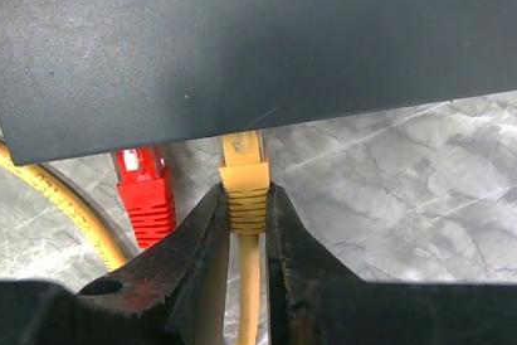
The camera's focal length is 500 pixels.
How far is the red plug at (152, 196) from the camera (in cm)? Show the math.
Actual size ≈ 1.4 cm
Endpoints: (121, 201), (172, 193)
Size in the image = √((172 − 121)² + (201 − 193)²) = 52 px
Distance = focal length × actual size / size in the image = 500 × 1.4 / 52 = 13.5 cm
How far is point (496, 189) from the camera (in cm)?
15.4
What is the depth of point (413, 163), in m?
0.151
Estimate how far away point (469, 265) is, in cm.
16.4
